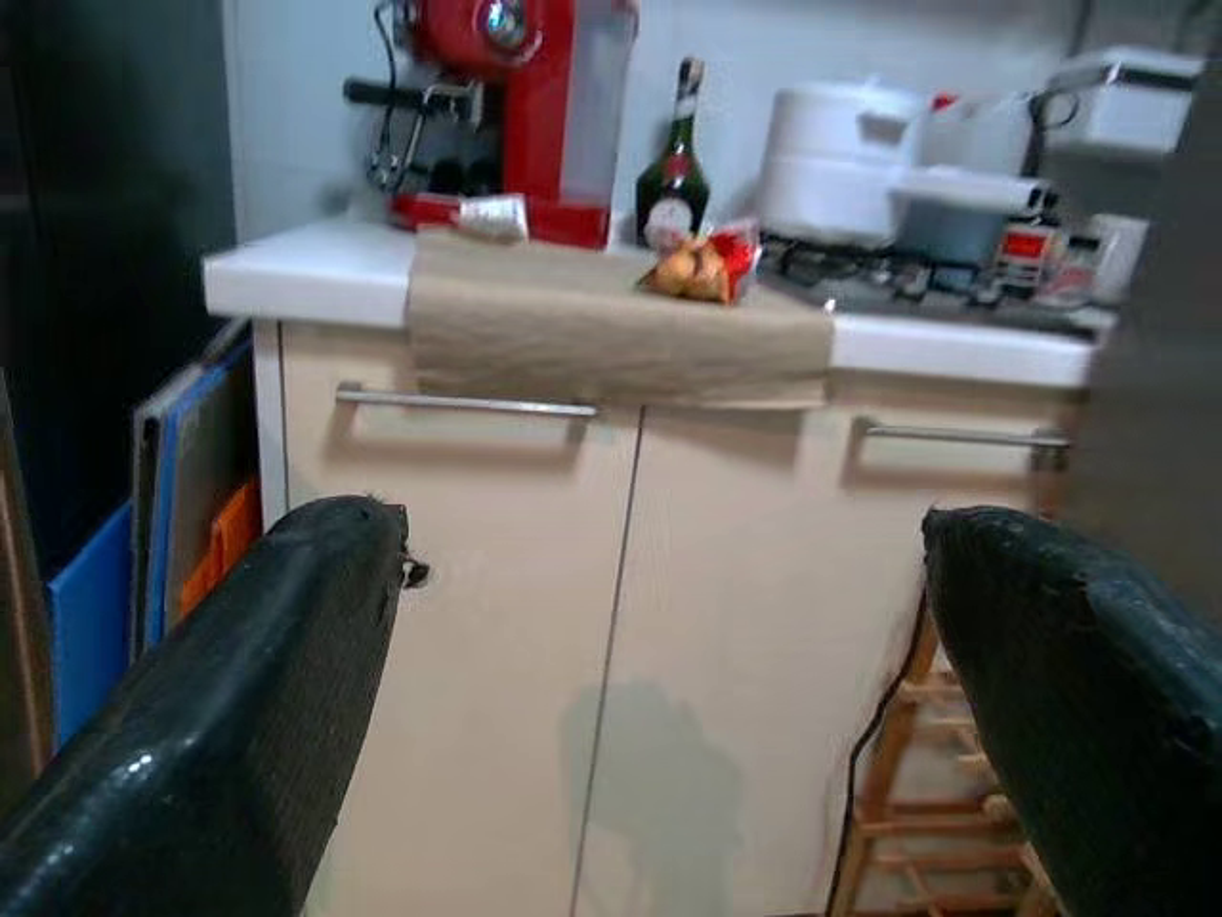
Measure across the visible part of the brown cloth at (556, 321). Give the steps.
True size: about 32.8 cm
Edges: (405, 309), (831, 344)
Size in pixels = sqrt((831 - 405)^2 + (344 - 309)^2) = 427 px
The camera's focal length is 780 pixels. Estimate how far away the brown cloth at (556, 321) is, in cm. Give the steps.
Depth = focal length * true size / size in pixels = 780 * 32.8 / 427 = 59.9 cm
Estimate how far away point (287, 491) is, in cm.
61.0
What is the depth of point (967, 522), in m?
0.093
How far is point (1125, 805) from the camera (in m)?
0.065
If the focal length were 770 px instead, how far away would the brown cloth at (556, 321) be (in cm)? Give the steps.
Depth = focal length * true size / size in pixels = 770 * 32.8 / 427 = 59.1 cm
